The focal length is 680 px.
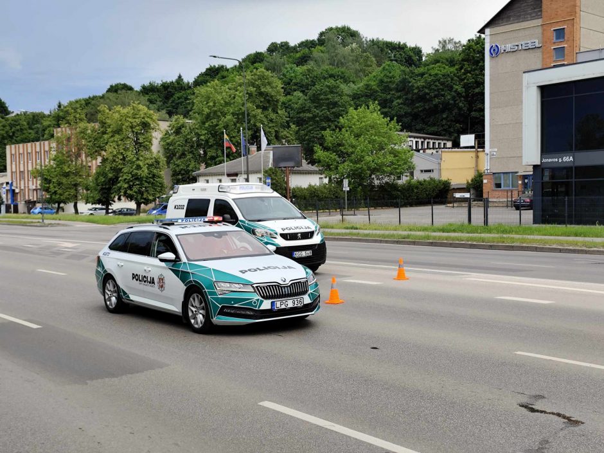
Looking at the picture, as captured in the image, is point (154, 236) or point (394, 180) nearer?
point (154, 236)

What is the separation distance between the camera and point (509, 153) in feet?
214

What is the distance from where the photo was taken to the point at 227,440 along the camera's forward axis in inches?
204

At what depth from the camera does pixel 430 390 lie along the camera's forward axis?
6375mm

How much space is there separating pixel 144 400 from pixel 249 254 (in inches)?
169

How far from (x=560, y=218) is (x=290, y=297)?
80.2ft

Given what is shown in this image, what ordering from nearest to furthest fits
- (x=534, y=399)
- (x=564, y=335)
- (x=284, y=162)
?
1. (x=534, y=399)
2. (x=564, y=335)
3. (x=284, y=162)

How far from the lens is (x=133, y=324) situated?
1038cm

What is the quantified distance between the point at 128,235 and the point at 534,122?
28.6m

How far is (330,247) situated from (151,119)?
49180 millimetres

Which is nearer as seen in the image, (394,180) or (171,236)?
(171,236)

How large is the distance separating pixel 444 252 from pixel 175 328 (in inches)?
585

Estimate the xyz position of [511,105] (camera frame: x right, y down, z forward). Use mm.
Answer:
(20060, -11648, 65562)

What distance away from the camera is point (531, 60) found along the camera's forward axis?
212 ft

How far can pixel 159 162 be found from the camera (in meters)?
70.2

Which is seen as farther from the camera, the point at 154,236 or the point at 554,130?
the point at 554,130

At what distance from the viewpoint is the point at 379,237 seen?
2945 cm

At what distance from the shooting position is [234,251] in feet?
34.4

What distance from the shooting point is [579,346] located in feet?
26.4

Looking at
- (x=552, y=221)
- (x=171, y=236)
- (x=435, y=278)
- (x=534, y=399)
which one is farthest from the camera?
(x=552, y=221)

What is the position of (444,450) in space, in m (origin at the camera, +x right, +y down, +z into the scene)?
(1.02, 1.60, 4.86)

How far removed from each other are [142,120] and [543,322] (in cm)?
6471

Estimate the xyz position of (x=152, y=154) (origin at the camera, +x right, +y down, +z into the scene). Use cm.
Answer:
(-1535, -740, 7025)
